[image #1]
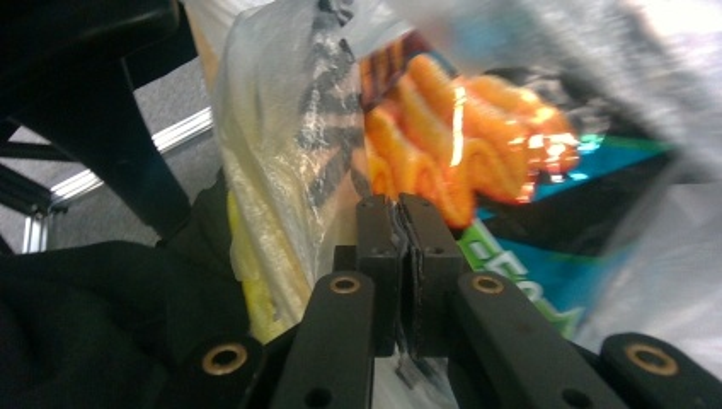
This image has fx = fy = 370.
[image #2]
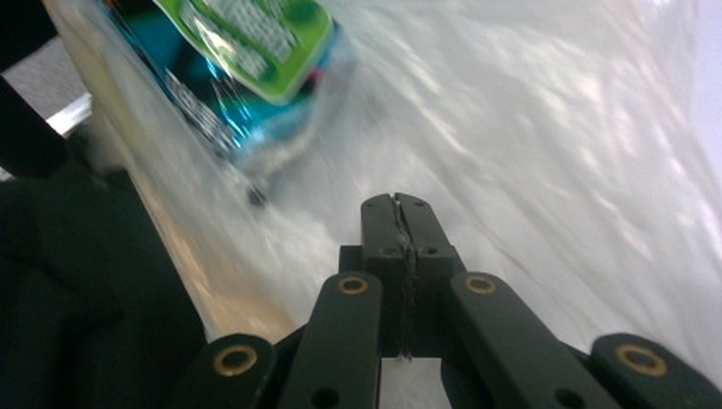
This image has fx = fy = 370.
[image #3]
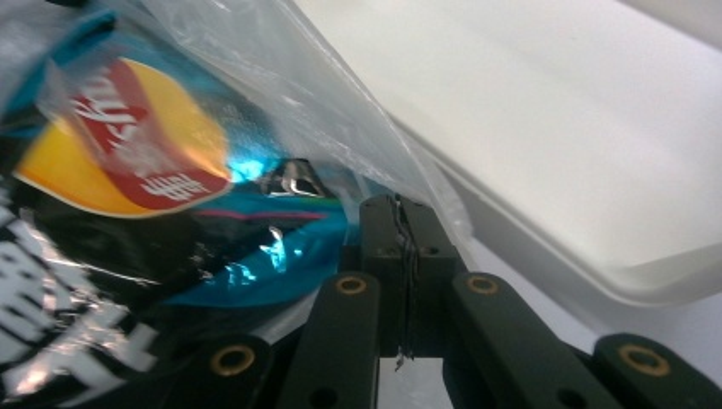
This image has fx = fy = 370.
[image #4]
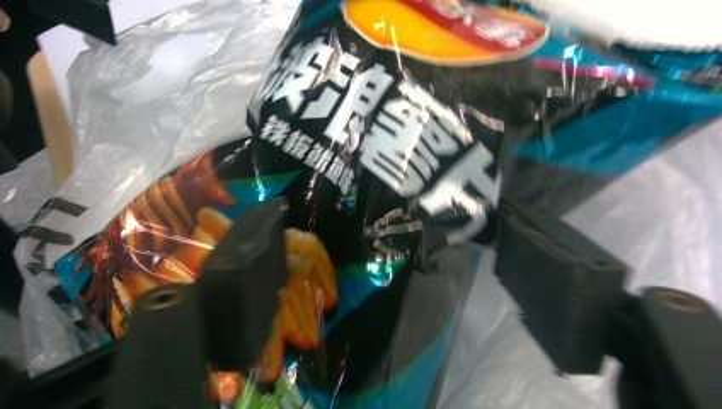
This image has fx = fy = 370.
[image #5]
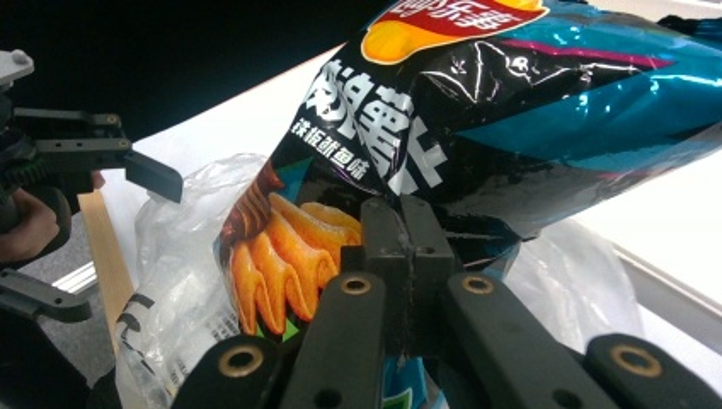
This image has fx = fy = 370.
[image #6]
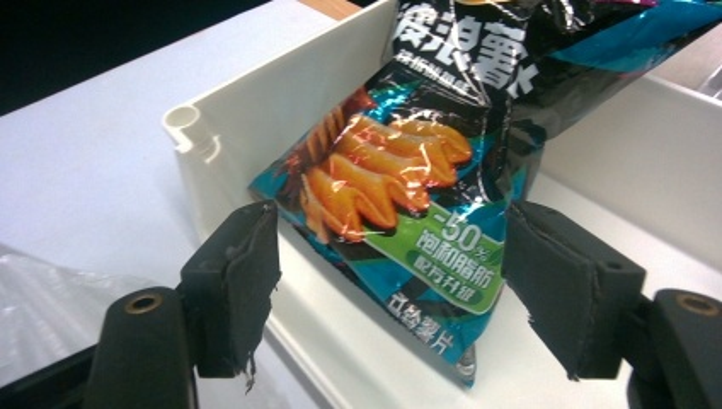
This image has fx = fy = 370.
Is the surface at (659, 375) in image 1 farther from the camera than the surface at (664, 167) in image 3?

No.

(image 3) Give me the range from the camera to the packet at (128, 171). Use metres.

0.099

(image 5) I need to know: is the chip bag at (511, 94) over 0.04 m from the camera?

Yes.

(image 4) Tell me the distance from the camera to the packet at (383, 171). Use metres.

0.088

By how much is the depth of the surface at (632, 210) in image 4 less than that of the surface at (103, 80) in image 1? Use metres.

0.170

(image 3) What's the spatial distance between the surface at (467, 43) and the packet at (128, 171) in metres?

0.202

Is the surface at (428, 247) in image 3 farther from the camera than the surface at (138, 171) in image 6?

No.

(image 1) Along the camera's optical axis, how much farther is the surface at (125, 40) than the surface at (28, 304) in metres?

0.040

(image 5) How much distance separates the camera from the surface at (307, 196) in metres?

0.143

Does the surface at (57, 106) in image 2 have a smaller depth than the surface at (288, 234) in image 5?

No.

